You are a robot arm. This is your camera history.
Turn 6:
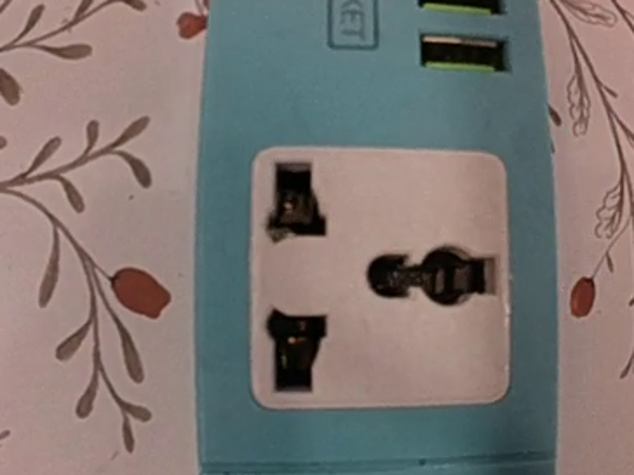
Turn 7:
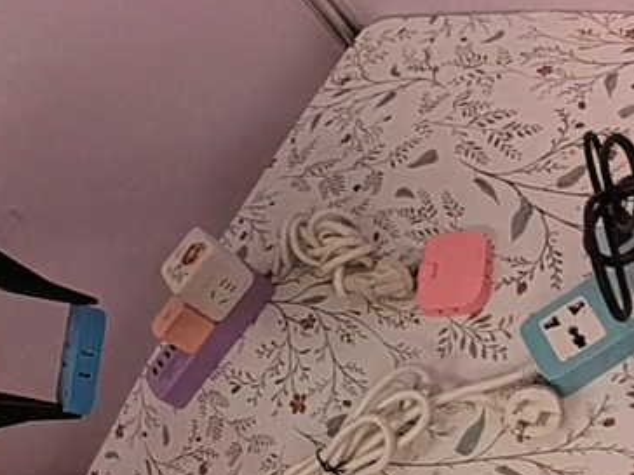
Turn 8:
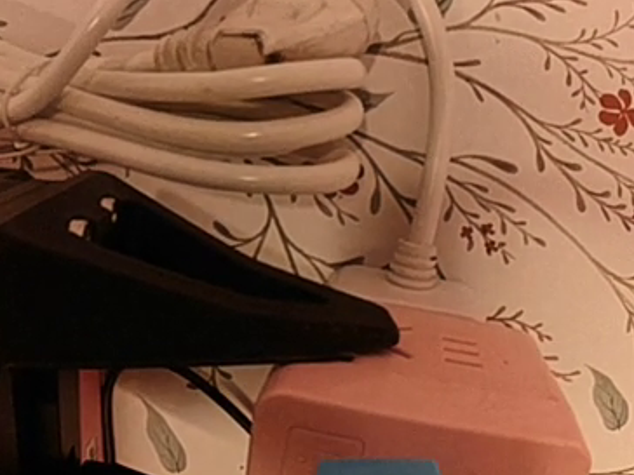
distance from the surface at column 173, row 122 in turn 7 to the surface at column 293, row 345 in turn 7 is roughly 0.309 m
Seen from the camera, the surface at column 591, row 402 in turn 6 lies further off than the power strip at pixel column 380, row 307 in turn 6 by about 0.041 m.
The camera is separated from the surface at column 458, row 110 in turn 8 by 0.168 m.
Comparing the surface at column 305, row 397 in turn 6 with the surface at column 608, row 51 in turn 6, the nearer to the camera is the surface at column 305, row 397 in turn 6.
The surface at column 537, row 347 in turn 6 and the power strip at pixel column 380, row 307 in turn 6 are 0.019 m apart.
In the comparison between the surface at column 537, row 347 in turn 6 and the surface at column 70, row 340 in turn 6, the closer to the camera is the surface at column 537, row 347 in turn 6.
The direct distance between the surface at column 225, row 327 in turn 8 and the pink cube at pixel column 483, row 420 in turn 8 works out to 0.046 m.
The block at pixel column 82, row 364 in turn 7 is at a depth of 0.320 m.
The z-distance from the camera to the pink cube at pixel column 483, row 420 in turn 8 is 0.095 m.
